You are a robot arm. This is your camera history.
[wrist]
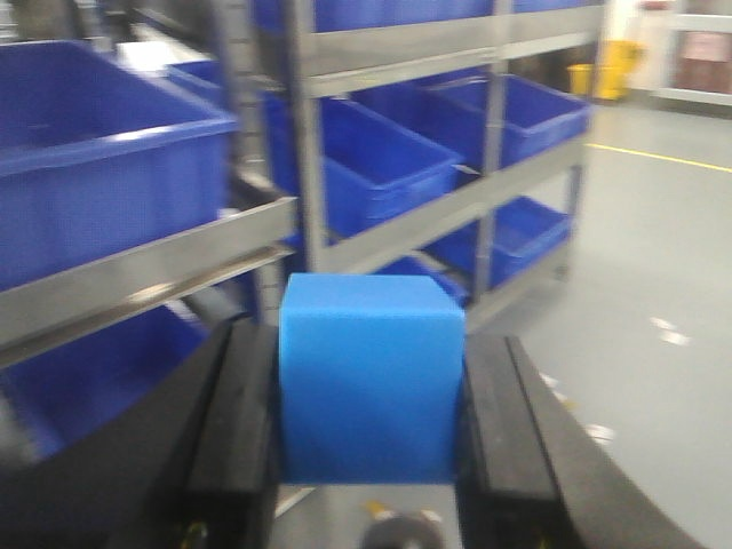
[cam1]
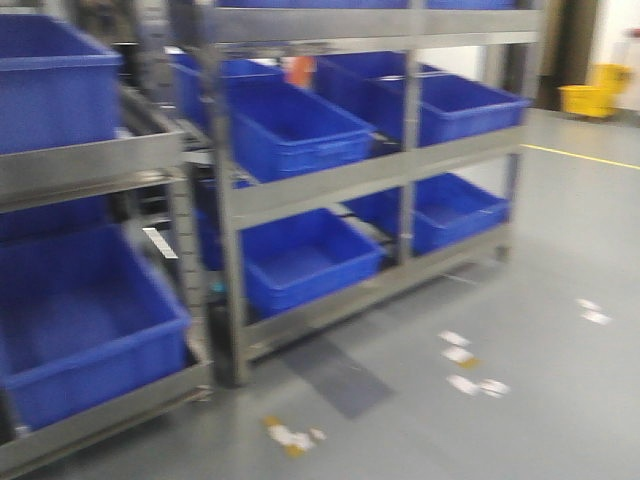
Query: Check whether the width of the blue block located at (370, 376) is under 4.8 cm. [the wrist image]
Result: Yes
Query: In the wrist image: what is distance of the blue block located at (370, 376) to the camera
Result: 9.9 cm
